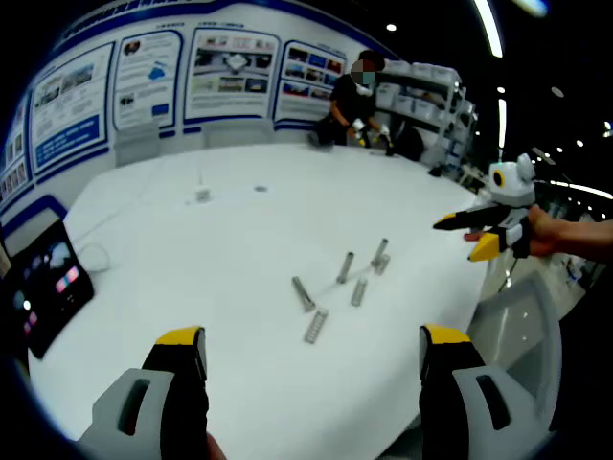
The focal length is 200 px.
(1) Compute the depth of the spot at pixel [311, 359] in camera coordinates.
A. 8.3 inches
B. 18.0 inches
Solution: A. 8.3 inches
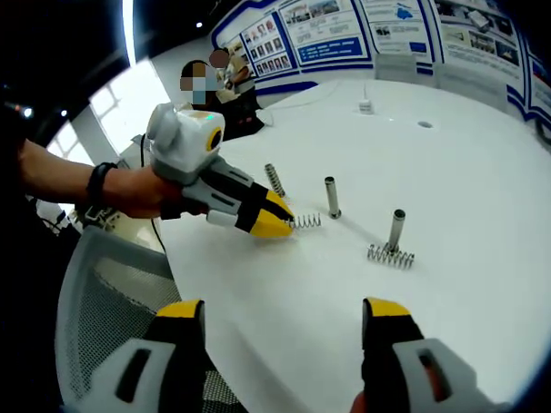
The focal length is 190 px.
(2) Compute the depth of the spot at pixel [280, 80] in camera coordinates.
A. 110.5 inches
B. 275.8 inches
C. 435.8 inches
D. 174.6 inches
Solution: A. 110.5 inches
